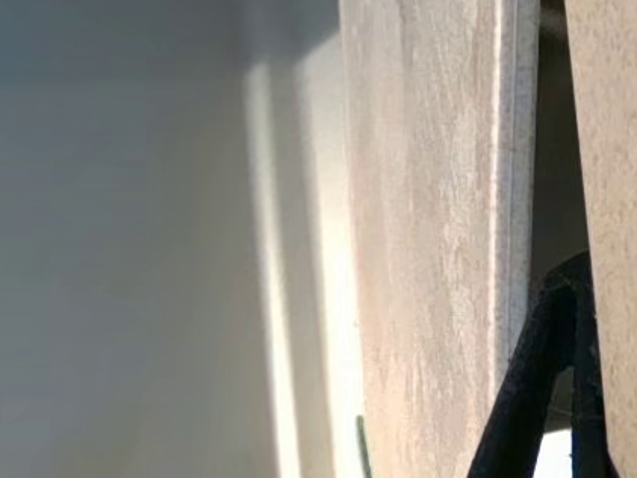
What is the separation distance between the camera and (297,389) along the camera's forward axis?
85.2 cm

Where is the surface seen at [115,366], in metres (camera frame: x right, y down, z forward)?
(-0.152, 0.101, 0.808)

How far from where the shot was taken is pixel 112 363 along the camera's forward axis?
80.7 centimetres

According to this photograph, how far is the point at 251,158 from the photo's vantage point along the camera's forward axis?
2.998 feet

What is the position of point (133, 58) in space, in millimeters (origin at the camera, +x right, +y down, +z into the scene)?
(-145, -148, 869)

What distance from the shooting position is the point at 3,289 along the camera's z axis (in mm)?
781

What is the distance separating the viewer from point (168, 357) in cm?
82.8

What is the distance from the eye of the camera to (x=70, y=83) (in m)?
0.83

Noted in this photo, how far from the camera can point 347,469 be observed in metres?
0.83

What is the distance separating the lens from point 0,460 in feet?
2.48

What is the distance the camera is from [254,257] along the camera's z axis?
0.89 metres

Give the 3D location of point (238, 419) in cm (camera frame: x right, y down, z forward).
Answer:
(-6.3, 15.1, 84.0)
